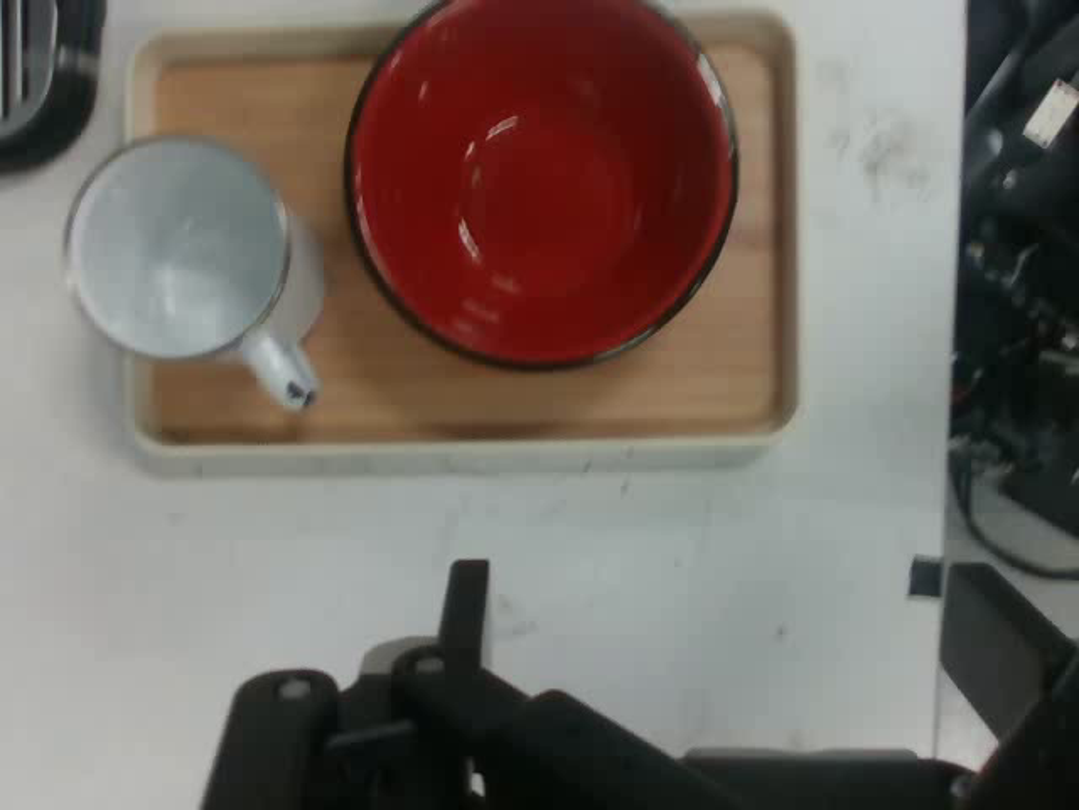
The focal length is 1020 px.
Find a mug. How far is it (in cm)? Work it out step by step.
Position in the image: (181, 252)
Endpoints: (172, 359), (243, 155)
Size in the image = √((243 − 172)² + (359 − 155)²) = 216 px
Actual size ≈ 8.3 cm
Depth = focal length × actual size / size in the image = 1020 × 8.3 / 216 = 39.2 cm
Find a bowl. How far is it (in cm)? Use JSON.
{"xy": [540, 178], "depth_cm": 46.4}
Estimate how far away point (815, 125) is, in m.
0.468
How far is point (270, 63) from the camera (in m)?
0.478
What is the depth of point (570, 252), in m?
0.463
